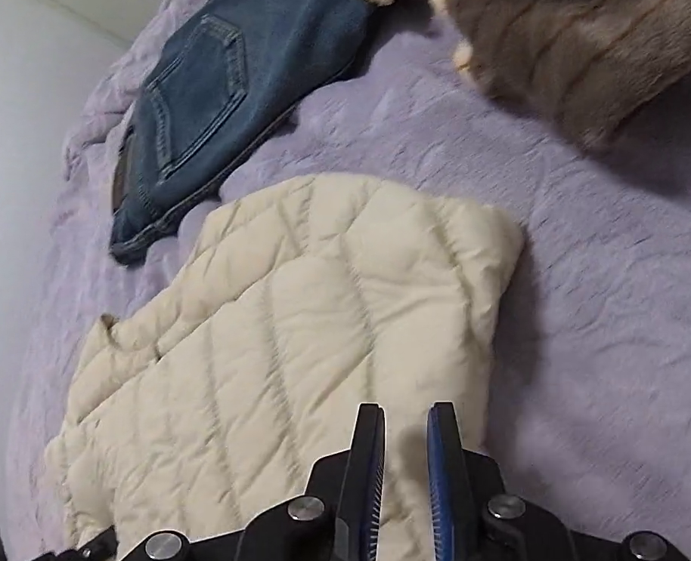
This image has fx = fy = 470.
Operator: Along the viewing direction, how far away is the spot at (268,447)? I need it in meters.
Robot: about 0.173 m
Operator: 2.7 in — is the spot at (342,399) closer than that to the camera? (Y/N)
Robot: N
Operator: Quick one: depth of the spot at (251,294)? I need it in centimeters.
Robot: about 21.9 cm
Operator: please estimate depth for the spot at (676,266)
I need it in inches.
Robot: about 4.7 in
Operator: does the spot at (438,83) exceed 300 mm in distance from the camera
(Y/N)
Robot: N
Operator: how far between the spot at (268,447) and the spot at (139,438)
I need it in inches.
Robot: about 4.4 in
